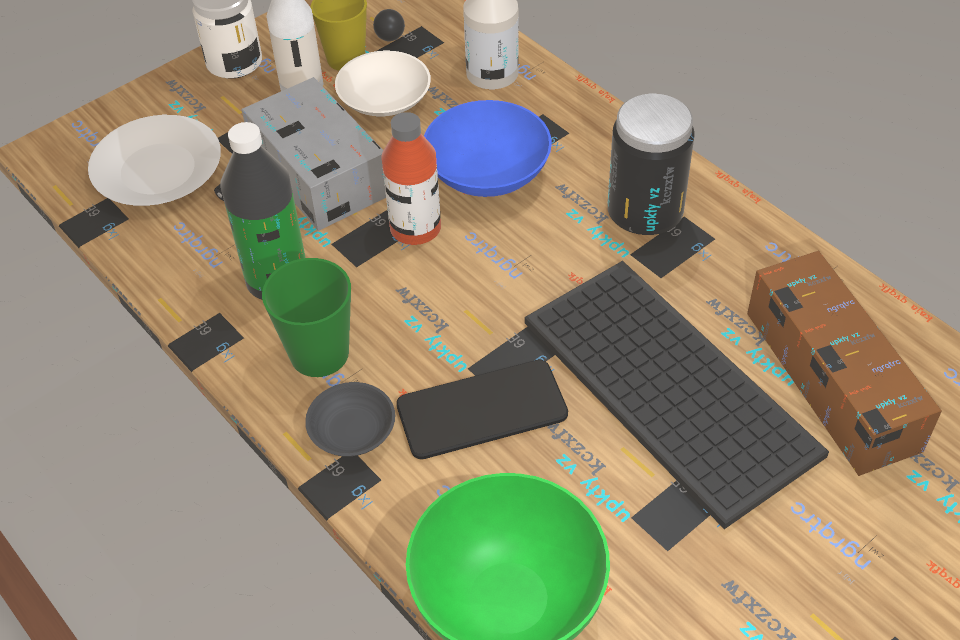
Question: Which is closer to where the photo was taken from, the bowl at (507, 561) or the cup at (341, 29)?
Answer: The bowl

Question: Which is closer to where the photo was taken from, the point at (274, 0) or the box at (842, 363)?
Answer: The box at (842, 363)

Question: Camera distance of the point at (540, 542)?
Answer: 1.11 metres

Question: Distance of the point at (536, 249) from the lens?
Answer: 1.36 metres

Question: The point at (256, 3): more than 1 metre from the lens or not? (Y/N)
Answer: Y

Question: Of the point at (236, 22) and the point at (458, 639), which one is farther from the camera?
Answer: The point at (236, 22)

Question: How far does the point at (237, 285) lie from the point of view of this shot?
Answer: 1.34 metres

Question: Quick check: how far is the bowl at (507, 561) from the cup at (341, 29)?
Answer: 0.71 metres

